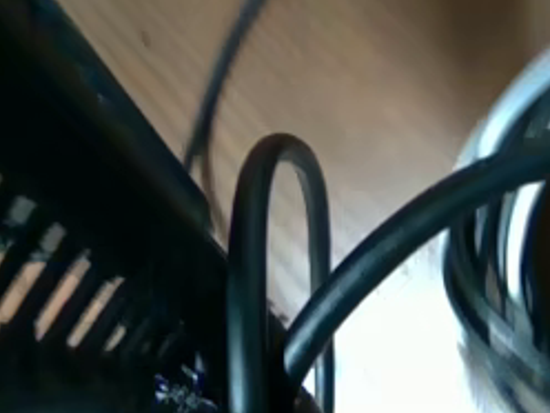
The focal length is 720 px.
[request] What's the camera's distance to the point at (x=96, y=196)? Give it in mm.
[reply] Approximately 81 millimeters.
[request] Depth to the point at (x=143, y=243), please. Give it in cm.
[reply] Its depth is about 8.9 centimeters.
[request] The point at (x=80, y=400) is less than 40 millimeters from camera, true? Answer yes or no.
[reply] no
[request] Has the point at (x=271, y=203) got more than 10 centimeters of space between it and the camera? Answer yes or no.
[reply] yes
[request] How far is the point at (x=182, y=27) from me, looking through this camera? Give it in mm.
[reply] Estimated at 240 millimeters.
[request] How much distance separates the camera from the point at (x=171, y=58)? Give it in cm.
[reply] It's about 24.2 centimeters away.
